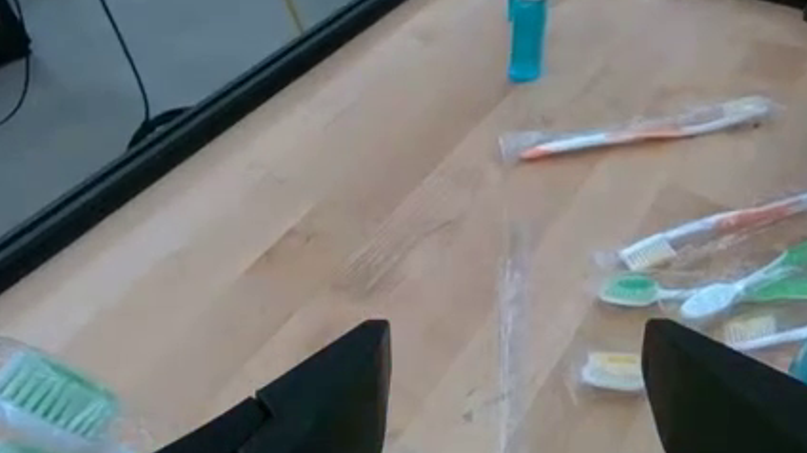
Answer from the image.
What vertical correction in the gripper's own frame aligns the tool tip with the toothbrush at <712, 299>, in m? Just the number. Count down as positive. 0.101
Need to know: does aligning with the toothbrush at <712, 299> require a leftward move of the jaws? no
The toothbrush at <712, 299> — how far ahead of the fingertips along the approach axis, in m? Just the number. 0.221
